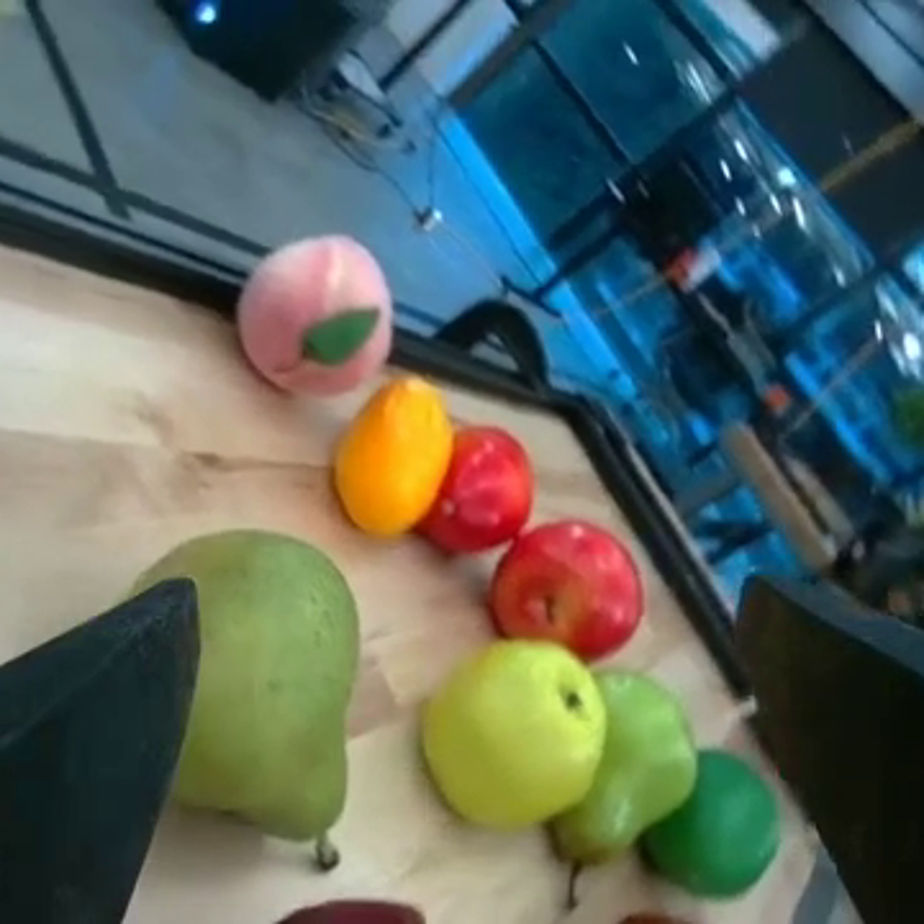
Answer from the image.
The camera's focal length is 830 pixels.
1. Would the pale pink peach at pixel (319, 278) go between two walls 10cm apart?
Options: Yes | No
Yes
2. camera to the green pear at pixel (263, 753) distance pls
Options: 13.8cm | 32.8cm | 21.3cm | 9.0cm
21.3cm
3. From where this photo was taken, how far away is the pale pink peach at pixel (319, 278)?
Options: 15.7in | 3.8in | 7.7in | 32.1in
15.7in
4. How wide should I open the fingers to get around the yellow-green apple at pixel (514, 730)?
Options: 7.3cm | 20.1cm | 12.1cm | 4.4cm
7.3cm
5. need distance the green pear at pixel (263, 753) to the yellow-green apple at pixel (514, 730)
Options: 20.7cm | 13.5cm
13.5cm
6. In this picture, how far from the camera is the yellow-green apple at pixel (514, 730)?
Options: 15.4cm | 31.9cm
31.9cm
